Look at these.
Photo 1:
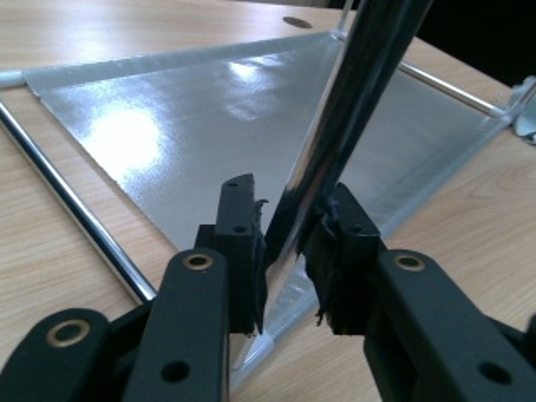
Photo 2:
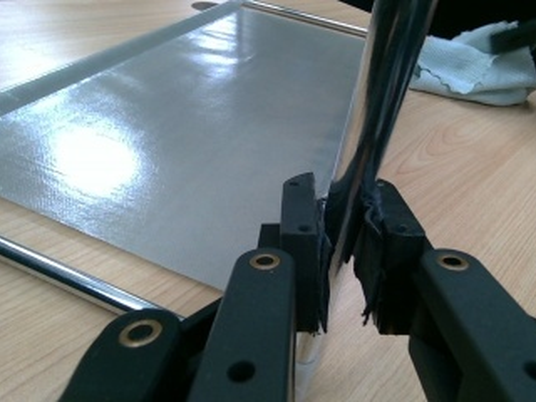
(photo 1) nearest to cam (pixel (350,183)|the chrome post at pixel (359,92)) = The chrome post at pixel (359,92)
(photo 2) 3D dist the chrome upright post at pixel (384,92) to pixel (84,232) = 6.9 inches
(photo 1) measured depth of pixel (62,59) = 12.1 inches
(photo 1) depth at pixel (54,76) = 11.0 inches
